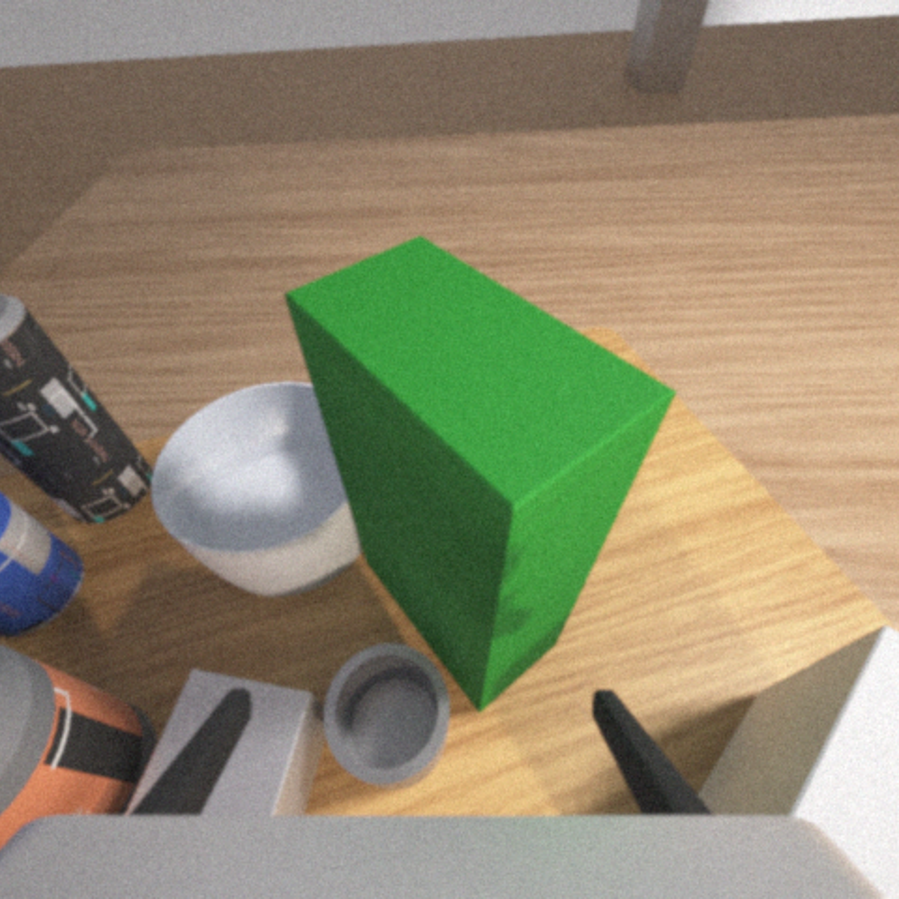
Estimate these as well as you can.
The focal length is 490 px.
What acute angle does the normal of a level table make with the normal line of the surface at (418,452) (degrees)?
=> 90 degrees
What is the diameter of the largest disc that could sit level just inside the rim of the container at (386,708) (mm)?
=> 41 mm
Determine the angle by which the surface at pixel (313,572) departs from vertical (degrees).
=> 8 degrees
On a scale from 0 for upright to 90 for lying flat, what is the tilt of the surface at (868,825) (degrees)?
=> 90 degrees
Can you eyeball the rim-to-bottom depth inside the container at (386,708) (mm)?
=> 33 mm
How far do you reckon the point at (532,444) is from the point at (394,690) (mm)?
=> 174 mm
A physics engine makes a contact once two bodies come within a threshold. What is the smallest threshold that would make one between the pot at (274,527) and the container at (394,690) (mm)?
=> 52 mm
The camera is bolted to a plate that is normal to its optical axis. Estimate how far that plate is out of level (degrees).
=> 39 degrees
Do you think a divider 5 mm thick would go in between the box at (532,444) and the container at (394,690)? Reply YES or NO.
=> YES
